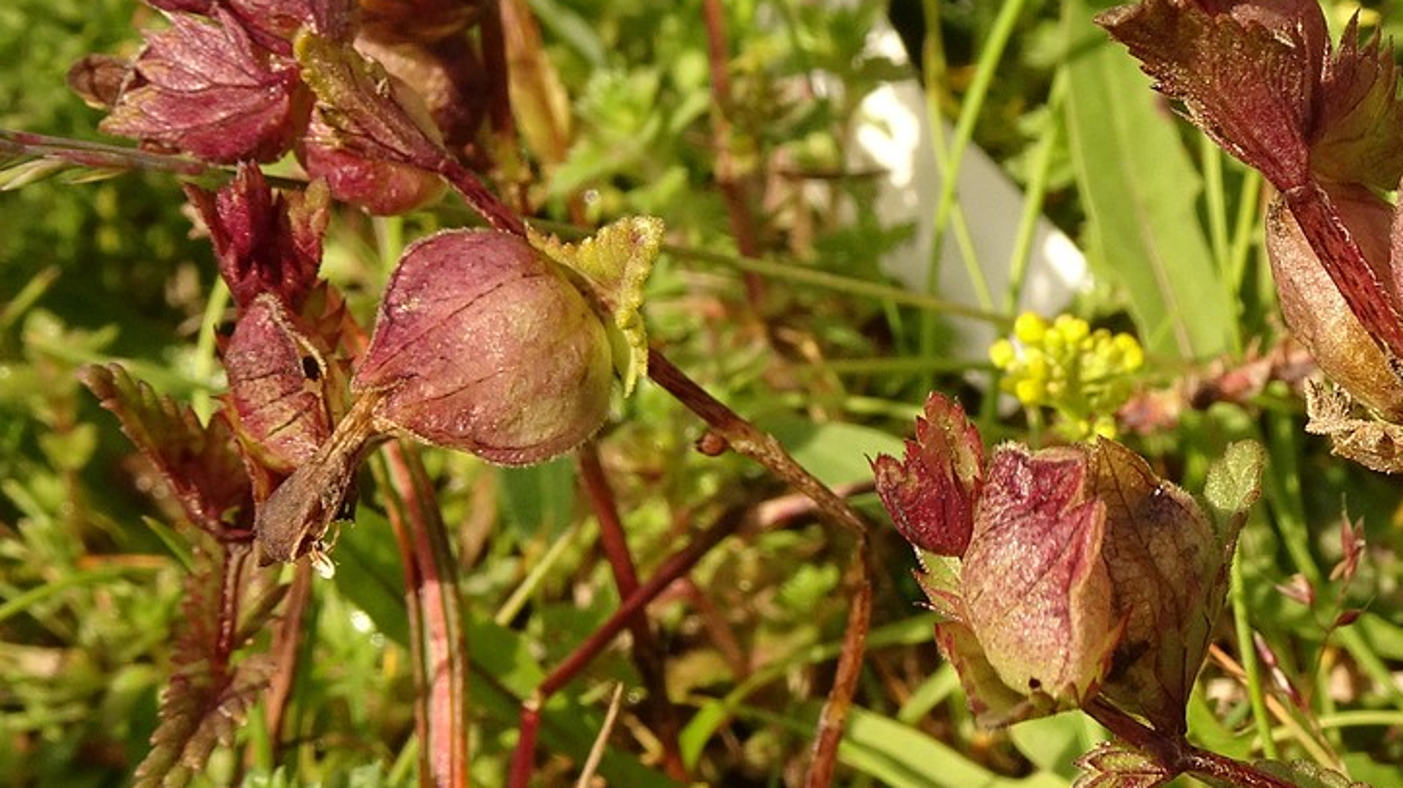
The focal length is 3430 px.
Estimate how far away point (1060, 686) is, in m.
0.134
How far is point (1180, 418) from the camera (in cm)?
19.1
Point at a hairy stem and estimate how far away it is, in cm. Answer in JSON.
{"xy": [837, 693], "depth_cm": 16.4}
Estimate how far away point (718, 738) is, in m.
0.197
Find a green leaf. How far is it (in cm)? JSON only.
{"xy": [1143, 206], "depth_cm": 20.4}
